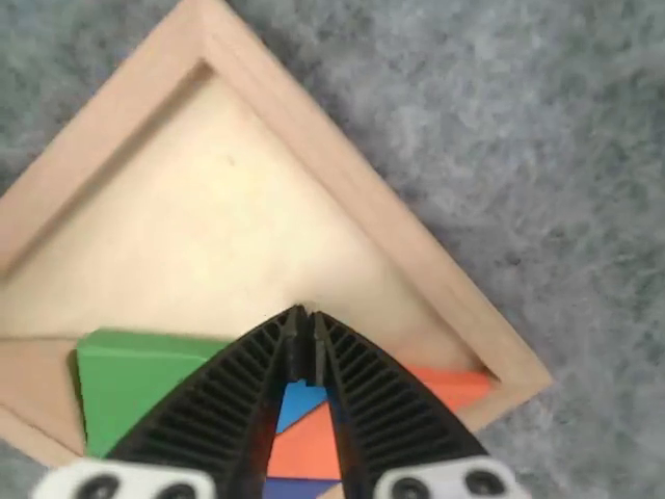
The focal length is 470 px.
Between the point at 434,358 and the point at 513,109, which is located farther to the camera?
the point at 434,358

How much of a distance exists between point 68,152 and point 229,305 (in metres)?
0.049

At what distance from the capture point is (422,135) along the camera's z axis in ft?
0.344

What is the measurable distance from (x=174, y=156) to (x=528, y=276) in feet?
0.293

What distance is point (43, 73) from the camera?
98mm

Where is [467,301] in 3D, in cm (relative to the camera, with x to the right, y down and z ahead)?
(3.1, 1.3, 11.8)

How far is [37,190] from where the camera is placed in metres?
0.102

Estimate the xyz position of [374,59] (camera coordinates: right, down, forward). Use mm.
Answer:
(7, -40, 99)

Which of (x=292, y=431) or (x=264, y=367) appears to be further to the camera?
(x=292, y=431)

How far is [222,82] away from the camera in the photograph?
0.099m

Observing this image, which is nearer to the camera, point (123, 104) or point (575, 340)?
point (123, 104)

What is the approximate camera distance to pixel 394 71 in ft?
0.327

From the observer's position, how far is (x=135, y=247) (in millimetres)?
111

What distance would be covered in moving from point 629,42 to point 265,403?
108 mm

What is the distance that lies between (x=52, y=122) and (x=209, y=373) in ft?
0.210

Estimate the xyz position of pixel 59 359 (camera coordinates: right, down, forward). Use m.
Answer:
(-0.073, 0.028, 0.122)

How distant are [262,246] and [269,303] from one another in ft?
0.049

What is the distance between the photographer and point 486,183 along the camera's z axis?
0.109 metres

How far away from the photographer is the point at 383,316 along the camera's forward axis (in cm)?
12.0

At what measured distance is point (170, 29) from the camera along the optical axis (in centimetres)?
9.3

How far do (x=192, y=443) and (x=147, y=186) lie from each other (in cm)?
5.7
